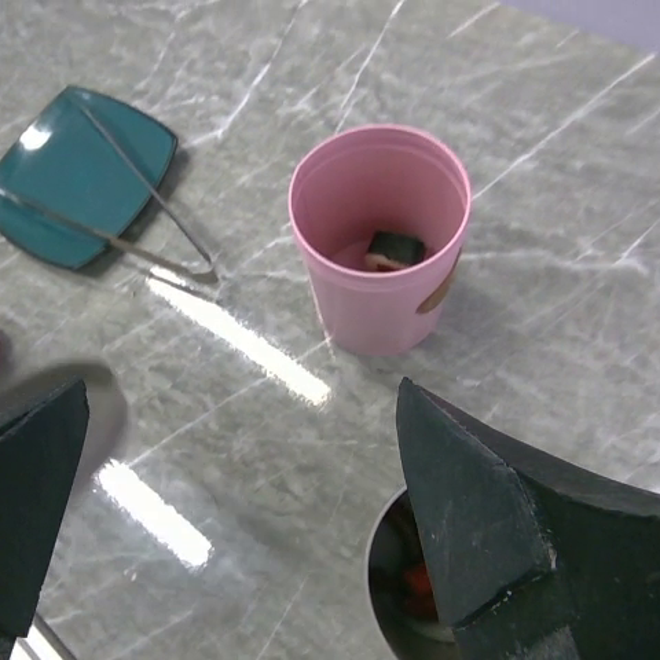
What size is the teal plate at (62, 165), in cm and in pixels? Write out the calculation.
Real size: about 18.6 cm
Edge pixels: (23, 250), (131, 106)
Apparent size = sqrt((131 - 23)^2 + (250 - 106)^2) = 180 px
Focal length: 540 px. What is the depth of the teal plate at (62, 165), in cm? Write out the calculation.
Depth = focal length * real size / apparent size = 540 * 18.6 / 180 = 55.8 cm
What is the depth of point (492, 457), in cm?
9.0
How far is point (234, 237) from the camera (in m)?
0.51
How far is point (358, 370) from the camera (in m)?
0.44
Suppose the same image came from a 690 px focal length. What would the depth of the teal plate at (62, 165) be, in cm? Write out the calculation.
Depth = focal length * real size / apparent size = 690 * 18.6 / 180 = 71.3 cm
